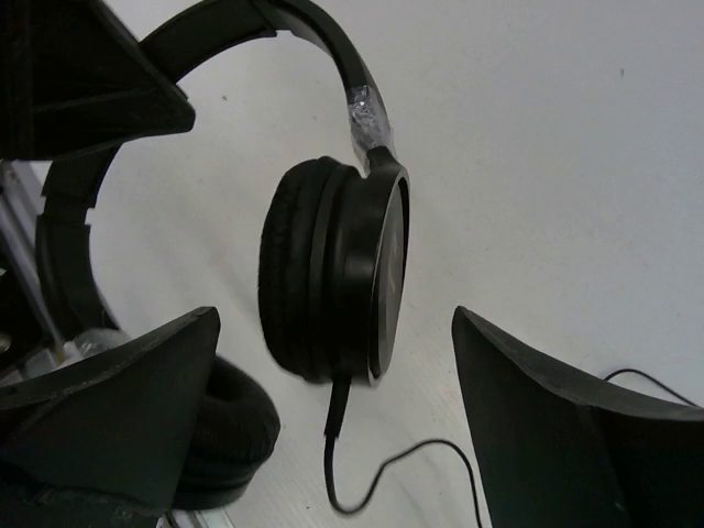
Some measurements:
Measure how far the headphones @ 333,252 is from the gripper's fingertips. -> 0.037 m.
distance from fingertips to the earcup @ 287,235? -> 0.040 m.
